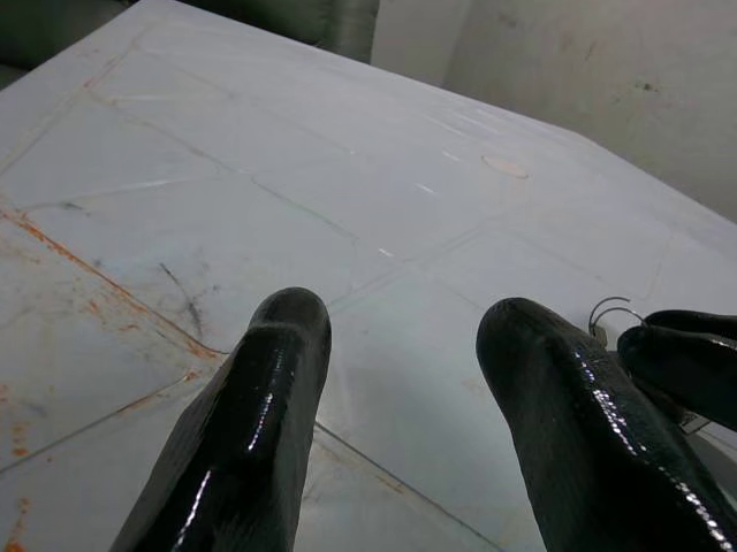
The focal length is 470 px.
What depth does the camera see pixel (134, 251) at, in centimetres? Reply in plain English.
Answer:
Pixel (134, 251) is at a depth of 17.1 cm.
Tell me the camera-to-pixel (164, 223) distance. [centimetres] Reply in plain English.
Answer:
The distance from the camera to pixel (164, 223) is 19.1 cm.
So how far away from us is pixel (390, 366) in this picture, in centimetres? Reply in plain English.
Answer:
The distance from the camera to pixel (390, 366) is 16.3 cm.
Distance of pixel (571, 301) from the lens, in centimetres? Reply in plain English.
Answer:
Pixel (571, 301) lies at roughly 25.1 cm from the camera.
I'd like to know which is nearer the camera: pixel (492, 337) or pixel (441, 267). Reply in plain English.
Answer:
Comparing pixel (492, 337) with pixel (441, 267), the nearer to the camera is pixel (492, 337).
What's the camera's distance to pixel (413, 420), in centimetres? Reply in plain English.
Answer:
Relative to the camera, pixel (413, 420) sits at a depth of 14.5 cm.
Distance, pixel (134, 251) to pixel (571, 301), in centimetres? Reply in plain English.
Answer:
The straight-line distance between pixel (134, 251) and pixel (571, 301) is 21.3 cm.
